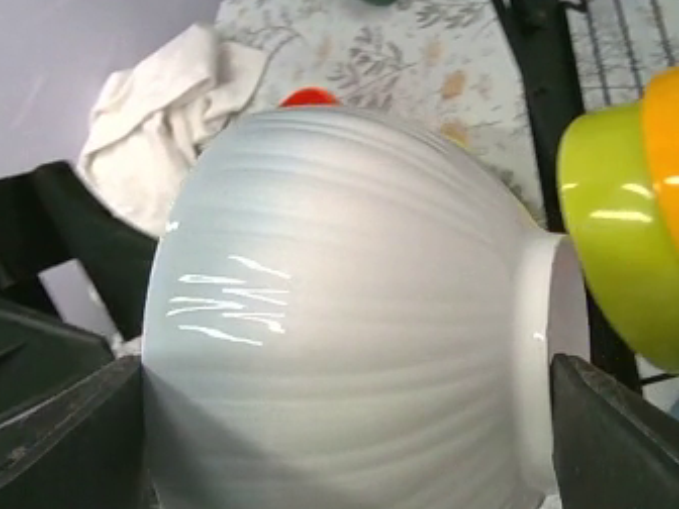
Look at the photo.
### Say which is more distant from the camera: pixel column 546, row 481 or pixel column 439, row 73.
Pixel column 439, row 73 is further.

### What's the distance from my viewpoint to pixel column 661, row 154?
10.1 inches, roughly.

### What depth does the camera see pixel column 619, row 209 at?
Close to 10.6 inches.

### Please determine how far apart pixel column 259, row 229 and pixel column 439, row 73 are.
Roughly 16.7 inches.

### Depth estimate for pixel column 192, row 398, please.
The depth is 5.3 inches.

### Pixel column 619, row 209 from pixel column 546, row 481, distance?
Close to 5.6 inches.

